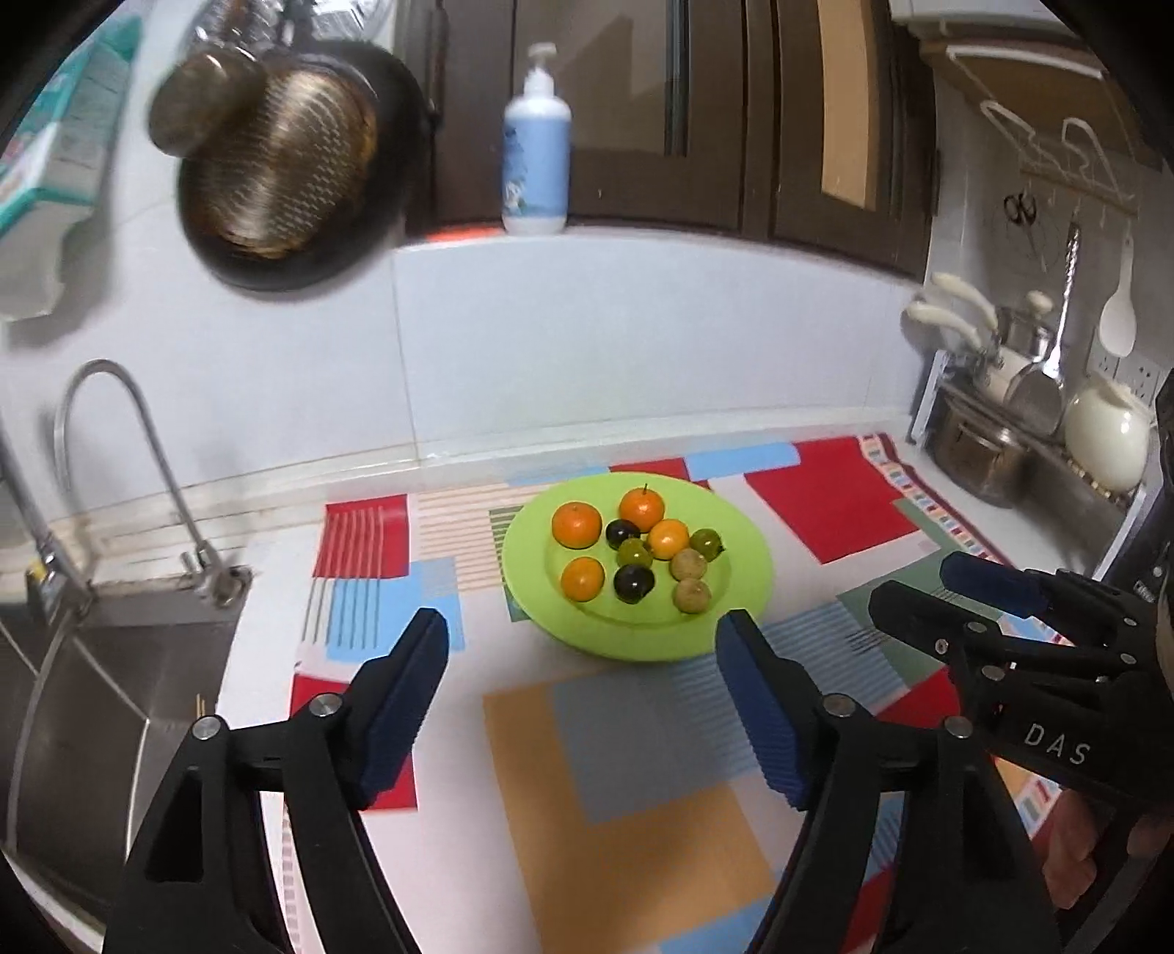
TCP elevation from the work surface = 155 millimetres
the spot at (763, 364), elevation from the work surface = 114 millimetres
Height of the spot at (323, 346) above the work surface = 170 millimetres
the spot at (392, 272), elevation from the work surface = 224 millimetres
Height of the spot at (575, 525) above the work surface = 29 millimetres
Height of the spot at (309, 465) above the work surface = 55 millimetres
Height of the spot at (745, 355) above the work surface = 125 millimetres
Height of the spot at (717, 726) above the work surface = 0 millimetres
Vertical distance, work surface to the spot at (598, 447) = 36 millimetres
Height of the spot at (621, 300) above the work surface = 183 millimetres
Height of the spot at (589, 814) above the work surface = 0 millimetres
